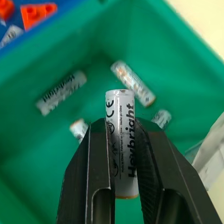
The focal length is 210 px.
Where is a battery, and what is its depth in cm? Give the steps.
Position in the image: (121, 138)
Opposite edges: (119, 89), (124, 198)
Span in pixels = sqrt((124 - 119)^2 + (198 - 89)^2) = 109 px
True span: about 4.5 cm
Depth = focal length * true span / span in pixels = 210 * 4.5 / 109 = 8.7 cm
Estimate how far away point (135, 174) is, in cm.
8.5
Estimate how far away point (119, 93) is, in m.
0.092
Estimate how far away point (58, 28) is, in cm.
10.7
